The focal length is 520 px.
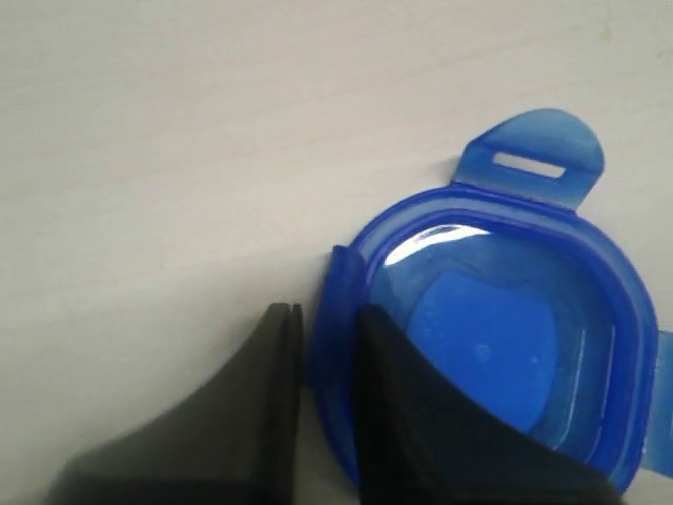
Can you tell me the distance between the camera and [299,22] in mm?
149

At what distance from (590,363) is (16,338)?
0.480 ft

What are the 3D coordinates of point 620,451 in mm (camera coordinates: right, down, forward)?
(72, 56, 131)

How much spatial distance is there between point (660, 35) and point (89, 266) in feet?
0.57

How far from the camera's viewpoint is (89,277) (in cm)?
13.3

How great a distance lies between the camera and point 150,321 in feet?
0.43

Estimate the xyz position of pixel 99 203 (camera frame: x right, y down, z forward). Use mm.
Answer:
(-62, -7, 136)

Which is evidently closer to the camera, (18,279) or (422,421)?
(422,421)

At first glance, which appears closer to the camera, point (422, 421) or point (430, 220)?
point (422, 421)

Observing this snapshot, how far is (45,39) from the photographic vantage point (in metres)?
0.14

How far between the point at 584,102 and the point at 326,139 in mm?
75

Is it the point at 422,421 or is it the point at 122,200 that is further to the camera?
the point at 122,200

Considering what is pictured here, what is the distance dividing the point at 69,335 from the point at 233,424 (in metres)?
0.08

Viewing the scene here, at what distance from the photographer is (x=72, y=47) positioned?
0.14m

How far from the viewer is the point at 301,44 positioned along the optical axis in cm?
14.8

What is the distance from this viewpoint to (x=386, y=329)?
0.11 m

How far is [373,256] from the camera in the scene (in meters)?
0.14

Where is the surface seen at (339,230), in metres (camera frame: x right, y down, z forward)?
(0.001, 0.001, 0.139)

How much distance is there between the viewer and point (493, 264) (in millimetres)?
139

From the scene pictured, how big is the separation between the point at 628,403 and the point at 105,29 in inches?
6.73

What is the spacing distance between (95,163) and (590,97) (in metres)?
0.14
